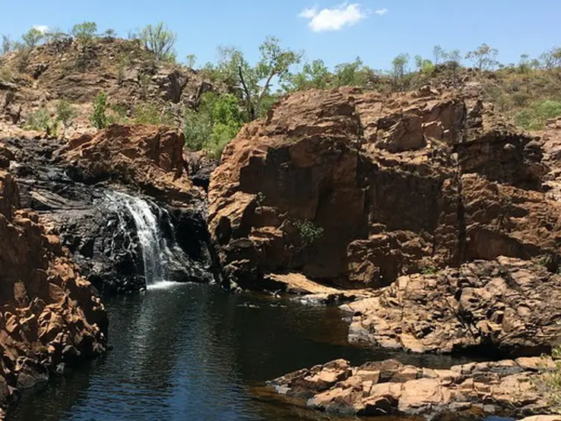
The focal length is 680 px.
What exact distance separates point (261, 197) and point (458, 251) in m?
16.2

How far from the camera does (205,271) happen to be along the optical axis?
184 ft

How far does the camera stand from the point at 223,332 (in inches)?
1525

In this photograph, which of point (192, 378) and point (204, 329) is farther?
point (204, 329)

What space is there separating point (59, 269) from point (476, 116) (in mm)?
39227

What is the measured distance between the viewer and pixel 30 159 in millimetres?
58633

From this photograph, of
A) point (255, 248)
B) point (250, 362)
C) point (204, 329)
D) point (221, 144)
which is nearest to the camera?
point (250, 362)

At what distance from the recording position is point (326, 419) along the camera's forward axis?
83.6 feet

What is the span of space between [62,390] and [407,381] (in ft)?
46.7

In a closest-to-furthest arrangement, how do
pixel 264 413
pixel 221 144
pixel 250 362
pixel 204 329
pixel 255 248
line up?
pixel 264 413, pixel 250 362, pixel 204 329, pixel 255 248, pixel 221 144

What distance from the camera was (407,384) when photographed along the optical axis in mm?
28369

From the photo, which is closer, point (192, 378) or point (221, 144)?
point (192, 378)

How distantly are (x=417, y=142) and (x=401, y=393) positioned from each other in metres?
32.9

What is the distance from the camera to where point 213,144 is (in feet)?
237

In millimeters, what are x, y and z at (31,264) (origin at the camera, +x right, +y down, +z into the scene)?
(-11163, 2428, 29721)

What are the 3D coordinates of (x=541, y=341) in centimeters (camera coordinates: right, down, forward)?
(1294, 657, 3516)

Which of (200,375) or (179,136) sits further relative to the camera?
(179,136)

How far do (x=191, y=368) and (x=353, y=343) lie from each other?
32.6 ft

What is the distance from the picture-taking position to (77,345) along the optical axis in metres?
30.2

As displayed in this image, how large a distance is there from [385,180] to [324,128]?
6443mm

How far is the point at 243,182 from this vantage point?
55689 mm

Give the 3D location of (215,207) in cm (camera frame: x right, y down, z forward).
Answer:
(-543, -27, 5666)

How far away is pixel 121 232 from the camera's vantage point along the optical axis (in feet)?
169
